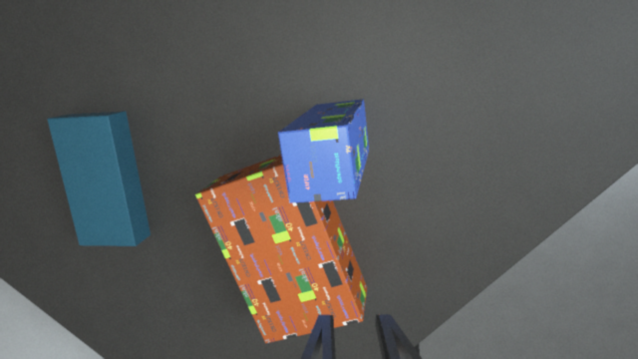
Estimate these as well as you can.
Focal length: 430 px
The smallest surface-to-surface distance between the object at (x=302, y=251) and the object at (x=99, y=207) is 3 inches.
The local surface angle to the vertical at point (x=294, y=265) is 90°.
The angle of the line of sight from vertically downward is 20°.
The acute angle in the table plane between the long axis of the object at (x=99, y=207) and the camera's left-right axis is 86°.
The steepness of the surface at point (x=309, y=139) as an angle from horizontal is 0°.
